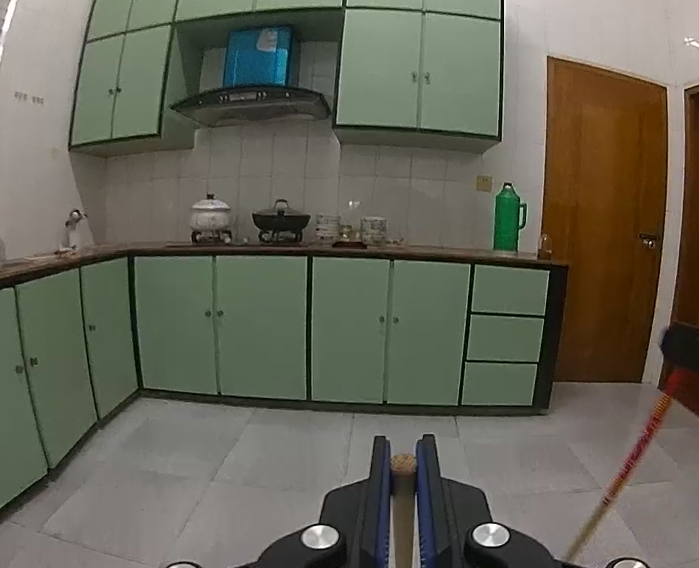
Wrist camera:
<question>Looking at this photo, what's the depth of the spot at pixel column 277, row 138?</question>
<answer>about 2.55 m</answer>
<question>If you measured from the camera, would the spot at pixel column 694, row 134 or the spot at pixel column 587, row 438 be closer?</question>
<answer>the spot at pixel column 587, row 438</answer>
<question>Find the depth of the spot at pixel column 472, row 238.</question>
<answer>about 2.55 m</answer>
